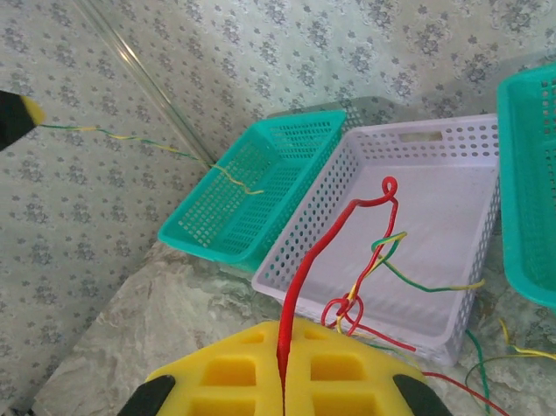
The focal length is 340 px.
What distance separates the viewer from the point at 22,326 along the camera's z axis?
687 mm

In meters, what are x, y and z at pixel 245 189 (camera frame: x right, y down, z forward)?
(-0.071, -0.041, 0.751)

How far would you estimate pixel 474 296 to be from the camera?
37.9 centimetres

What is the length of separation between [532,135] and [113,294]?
89.6cm

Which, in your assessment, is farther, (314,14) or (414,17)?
(314,14)

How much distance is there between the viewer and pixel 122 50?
827 millimetres

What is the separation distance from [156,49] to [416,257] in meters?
0.73

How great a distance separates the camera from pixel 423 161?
0.56 m

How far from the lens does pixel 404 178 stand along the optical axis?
0.57 metres

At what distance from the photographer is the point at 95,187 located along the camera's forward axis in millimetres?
793

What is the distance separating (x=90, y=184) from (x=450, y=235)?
747 millimetres

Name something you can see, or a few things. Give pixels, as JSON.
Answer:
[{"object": "red cable", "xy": [315, 248]}, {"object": "yellow-and-green cable", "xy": [130, 137]}]

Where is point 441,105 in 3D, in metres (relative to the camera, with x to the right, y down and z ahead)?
(0.287, -0.180, 0.594)

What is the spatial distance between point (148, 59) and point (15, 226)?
48.3 cm

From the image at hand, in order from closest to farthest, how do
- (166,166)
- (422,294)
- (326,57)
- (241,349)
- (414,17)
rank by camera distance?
1. (241,349)
2. (422,294)
3. (414,17)
4. (326,57)
5. (166,166)

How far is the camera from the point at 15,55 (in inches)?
26.60

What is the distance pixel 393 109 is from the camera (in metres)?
0.64

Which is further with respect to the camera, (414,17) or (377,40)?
(377,40)
